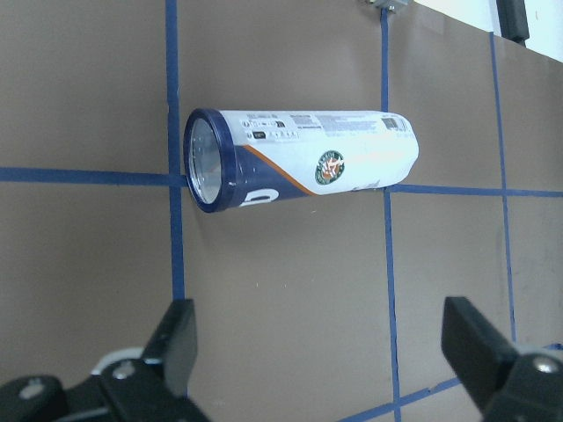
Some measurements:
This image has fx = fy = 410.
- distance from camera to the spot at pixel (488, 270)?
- 566 millimetres, roughly.
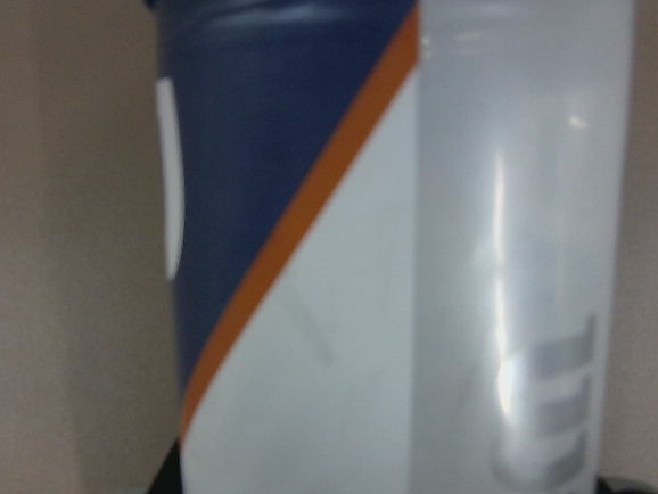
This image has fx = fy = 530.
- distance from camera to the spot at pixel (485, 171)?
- 136 millimetres, roughly.
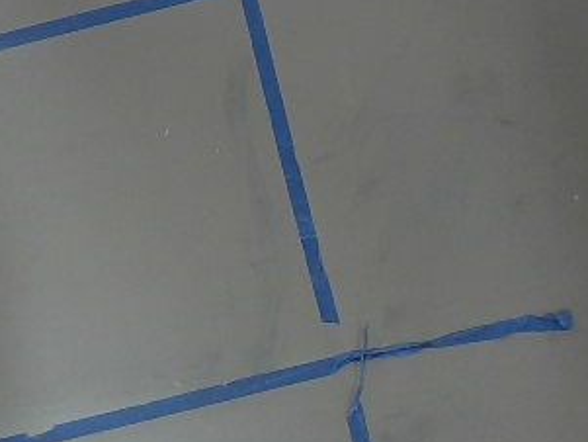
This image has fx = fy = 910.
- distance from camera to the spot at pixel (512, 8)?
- 551 millimetres, roughly.
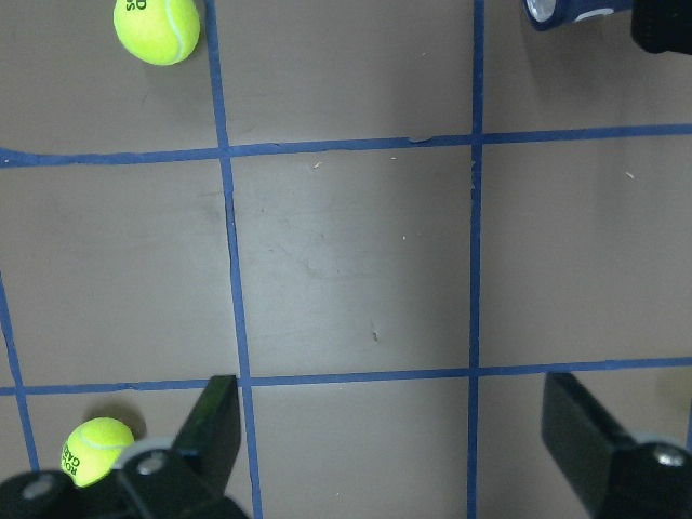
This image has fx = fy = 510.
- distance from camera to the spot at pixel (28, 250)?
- 500 millimetres, roughly.
